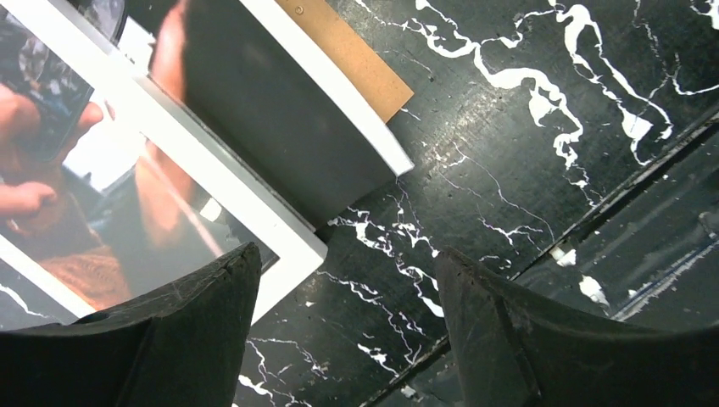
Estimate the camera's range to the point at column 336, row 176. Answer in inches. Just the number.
9.4

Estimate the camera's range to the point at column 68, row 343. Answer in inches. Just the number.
1.9

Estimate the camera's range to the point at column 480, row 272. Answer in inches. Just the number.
4.3

